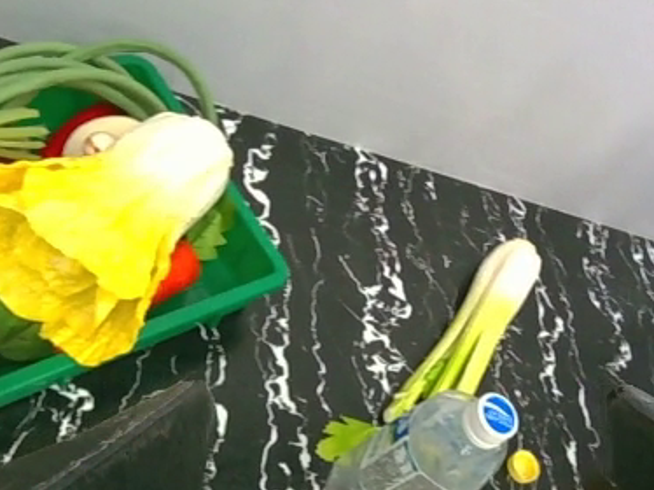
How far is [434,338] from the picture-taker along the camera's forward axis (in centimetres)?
68.1

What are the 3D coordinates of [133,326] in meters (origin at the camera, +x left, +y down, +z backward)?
(0.121, 0.053, -0.449)

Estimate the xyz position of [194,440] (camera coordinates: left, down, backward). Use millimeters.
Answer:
(27, 40, -141)

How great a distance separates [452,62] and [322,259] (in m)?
0.240

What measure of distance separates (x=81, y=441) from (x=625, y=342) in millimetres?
820

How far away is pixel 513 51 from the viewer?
2.263ft

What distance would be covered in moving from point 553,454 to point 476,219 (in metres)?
0.293

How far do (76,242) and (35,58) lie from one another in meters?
0.213

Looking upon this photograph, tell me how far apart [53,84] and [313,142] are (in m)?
0.291

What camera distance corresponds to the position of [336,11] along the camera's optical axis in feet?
2.129

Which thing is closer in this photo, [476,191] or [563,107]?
[563,107]

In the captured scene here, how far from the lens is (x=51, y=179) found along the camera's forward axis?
0.430 m

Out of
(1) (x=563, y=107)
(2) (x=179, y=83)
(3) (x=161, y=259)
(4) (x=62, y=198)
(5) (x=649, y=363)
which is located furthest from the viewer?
(5) (x=649, y=363)

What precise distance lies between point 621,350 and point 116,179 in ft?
2.059

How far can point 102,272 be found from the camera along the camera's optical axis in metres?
0.403

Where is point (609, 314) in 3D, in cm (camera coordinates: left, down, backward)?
(-36.0, 8.7, -82.8)

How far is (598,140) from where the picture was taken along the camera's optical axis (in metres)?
0.798

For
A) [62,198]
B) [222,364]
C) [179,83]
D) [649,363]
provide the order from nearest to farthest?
[62,198]
[222,364]
[179,83]
[649,363]

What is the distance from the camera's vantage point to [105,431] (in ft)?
0.370

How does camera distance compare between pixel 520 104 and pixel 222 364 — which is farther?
pixel 520 104

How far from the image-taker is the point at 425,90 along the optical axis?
72.7 cm

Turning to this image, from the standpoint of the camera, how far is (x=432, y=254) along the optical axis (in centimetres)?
74.8

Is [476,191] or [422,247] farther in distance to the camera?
[476,191]
